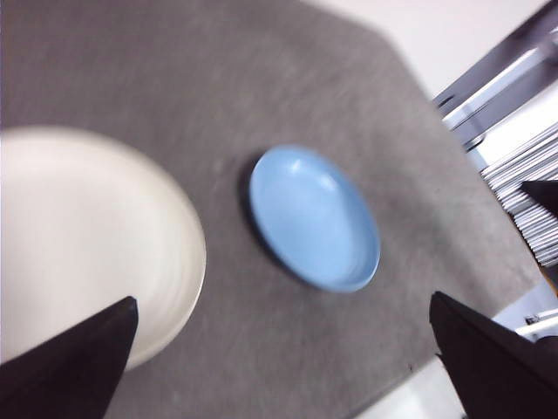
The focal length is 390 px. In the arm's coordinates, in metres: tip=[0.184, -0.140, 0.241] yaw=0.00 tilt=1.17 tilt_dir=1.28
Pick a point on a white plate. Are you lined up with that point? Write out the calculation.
White plate: pixel (83, 245)
Where the gripper would land if lowered vertically: below the picture
Error right in the picture ~ -0.054 m
Error up in the picture ~ 0.130 m
Picture right, in the arm's axes = (cos(yaw), sin(yaw)) = (cos(0.00), sin(0.00)) = (1.000, 0.000)
Picture up, in the arm's axes = (-sin(yaw), cos(yaw)) = (0.000, 1.000)
Move = error right * picture right + error up * picture up = -0.054 * (1.000, 0.000) + 0.130 * (0.000, 1.000) = (-0.054, 0.130) m
Target = tip + move = (0.184, -0.140) + (-0.054, 0.130) = (0.130, -0.010) m
Distance to move = sqrt((-0.054)**2 + 0.130**2) = 0.141 m
Lined up (within 0.02 m)? 0.141 >= 0.02, so no
